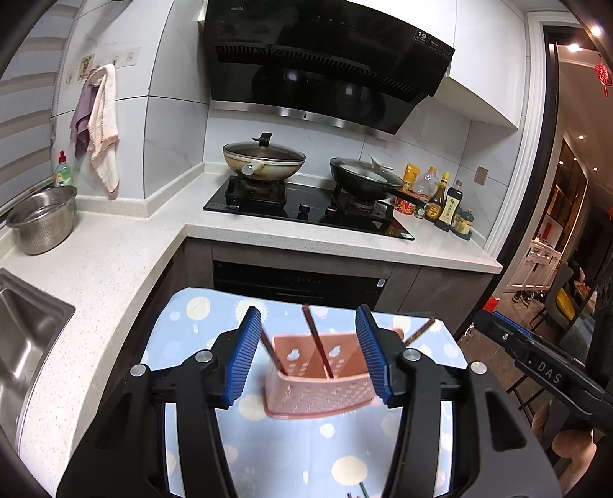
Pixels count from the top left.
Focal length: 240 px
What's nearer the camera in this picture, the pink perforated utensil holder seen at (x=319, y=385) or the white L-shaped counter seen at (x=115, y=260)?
the pink perforated utensil holder
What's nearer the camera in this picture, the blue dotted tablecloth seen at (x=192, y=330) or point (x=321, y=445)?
point (x=321, y=445)
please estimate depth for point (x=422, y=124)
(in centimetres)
about 104.6 centimetres
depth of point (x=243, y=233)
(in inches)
about 24.9 inches
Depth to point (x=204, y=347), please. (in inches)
about 14.1 inches
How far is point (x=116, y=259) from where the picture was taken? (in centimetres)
about 39.8 centimetres
